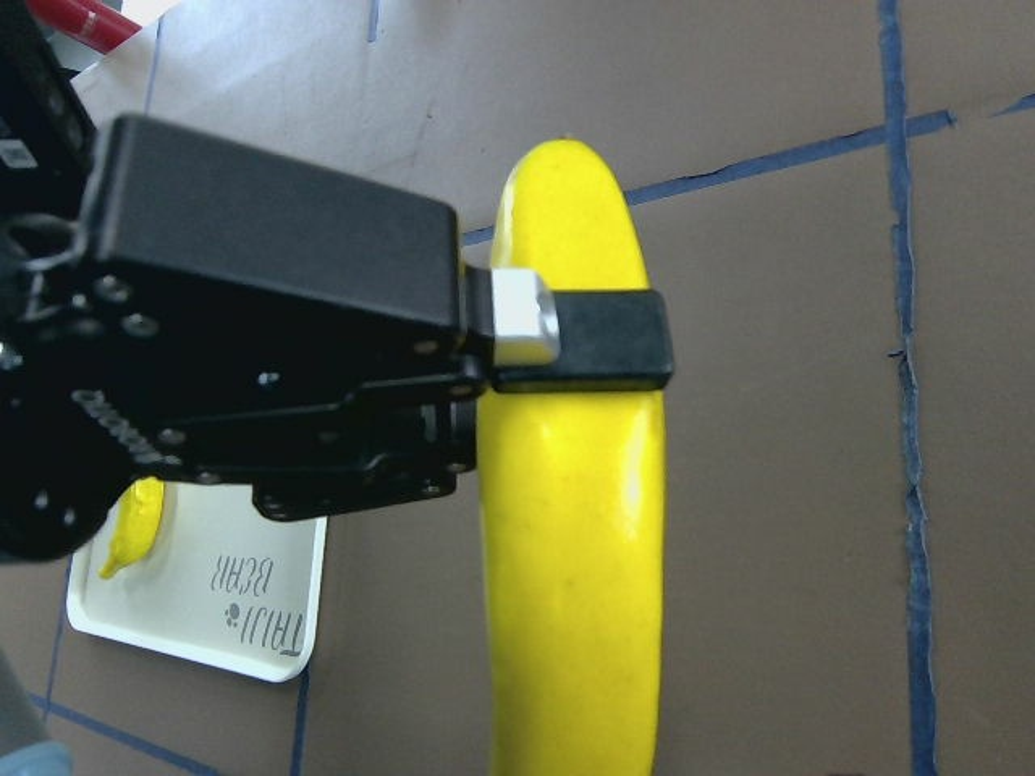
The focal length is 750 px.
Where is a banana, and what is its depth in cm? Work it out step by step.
Pixel: (141, 501)
Endpoints: (116, 524), (155, 536)
Apparent size = √((155 - 116)² + (536 - 524)²) = 41 px
Physical size ≈ 3.5 cm
Depth = focal length · physical size / apparent size = 750 · 3.5 / 41 = 64.0 cm
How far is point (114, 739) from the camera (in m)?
0.670
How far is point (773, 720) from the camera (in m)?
0.346
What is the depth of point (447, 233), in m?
0.139
